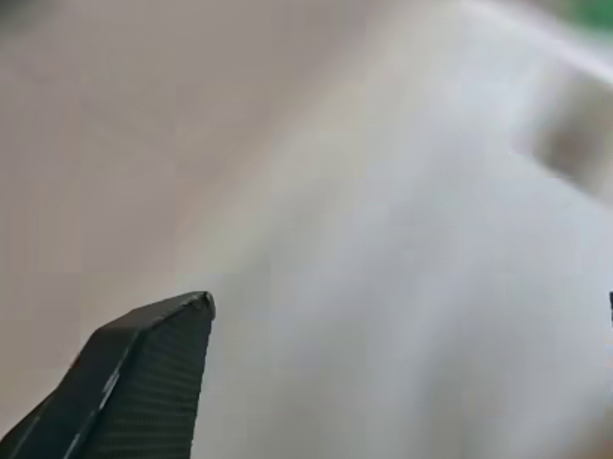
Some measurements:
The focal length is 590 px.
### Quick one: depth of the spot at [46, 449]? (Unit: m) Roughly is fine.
About 0.06 m.

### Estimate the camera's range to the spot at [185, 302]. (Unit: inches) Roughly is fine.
The spot at [185, 302] sits about 4 in away.

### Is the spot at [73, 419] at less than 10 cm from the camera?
Yes.

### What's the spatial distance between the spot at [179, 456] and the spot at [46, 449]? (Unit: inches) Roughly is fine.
Around 1 in, point to point.

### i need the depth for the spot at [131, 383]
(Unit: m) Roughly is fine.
Its depth is about 0.07 m.

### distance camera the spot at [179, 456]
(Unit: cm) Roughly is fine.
About 8 cm from the camera.

